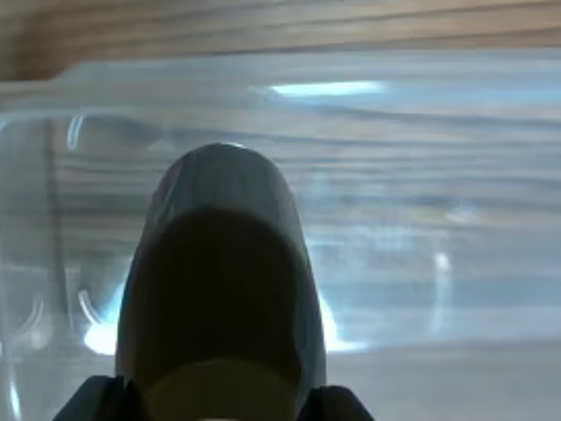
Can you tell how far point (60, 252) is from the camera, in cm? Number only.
23.5
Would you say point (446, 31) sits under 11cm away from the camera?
No
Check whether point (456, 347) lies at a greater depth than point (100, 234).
Yes
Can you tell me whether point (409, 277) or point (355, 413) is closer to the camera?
point (355, 413)
